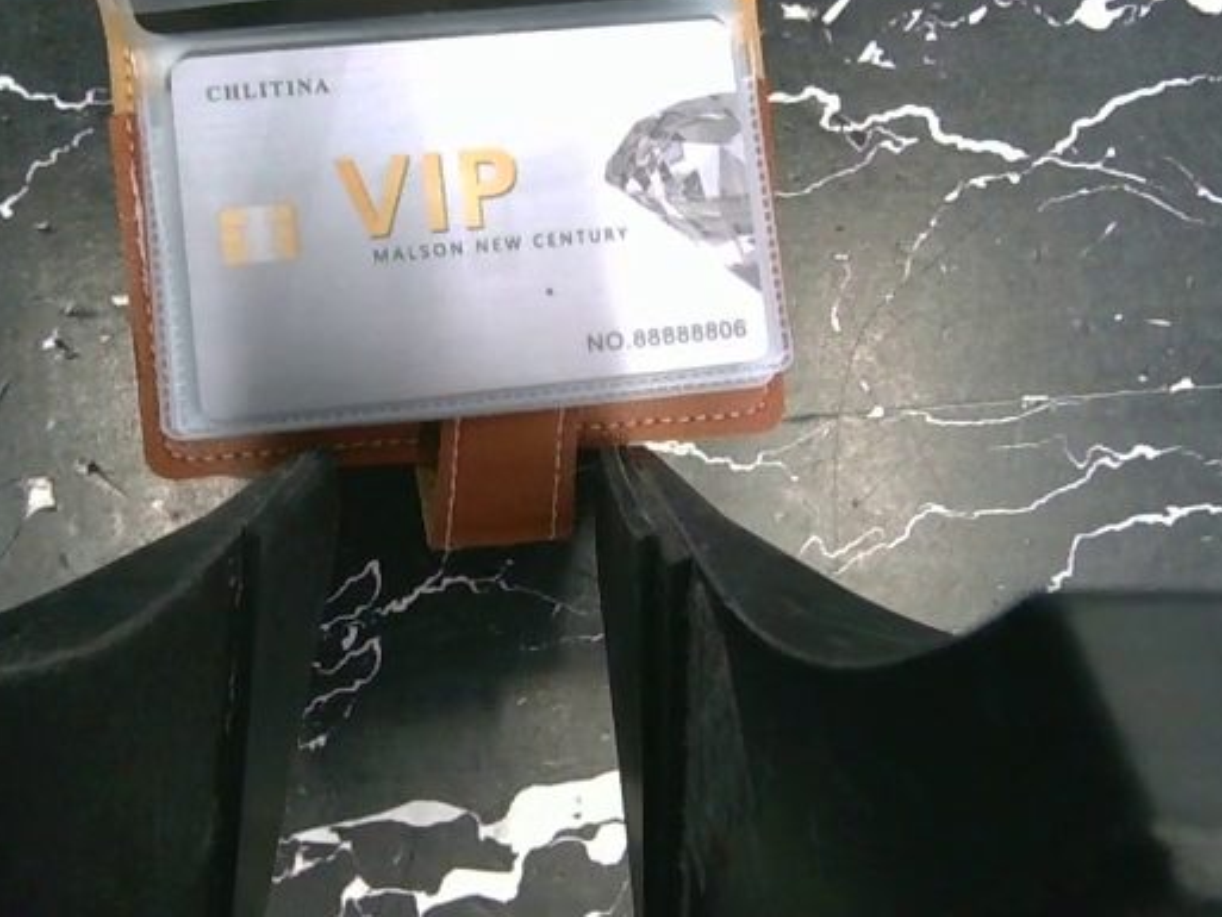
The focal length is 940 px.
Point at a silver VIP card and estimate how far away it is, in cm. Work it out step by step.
Pixel: (475, 225)
Edge pixels: (181, 246), (763, 205)
Span in pixels = sqrt((763 - 181)**2 + (246 - 205)**2) = 583 px
Actual span ~ 8.3 cm
Depth = focal length * actual span / span in pixels = 940 * 8.3 / 583 = 13.4 cm
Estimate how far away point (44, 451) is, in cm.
14.8
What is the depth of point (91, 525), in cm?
15.0
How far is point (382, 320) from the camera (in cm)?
13.4
